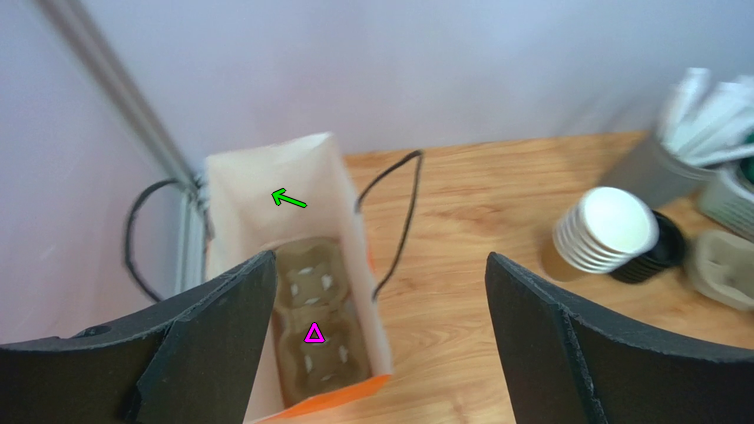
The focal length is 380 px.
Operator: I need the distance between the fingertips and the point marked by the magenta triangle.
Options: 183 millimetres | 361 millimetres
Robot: 361 millimetres
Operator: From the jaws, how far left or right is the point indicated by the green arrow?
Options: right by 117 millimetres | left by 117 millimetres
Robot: left by 117 millimetres
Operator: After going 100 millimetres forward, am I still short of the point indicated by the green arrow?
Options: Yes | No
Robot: Yes
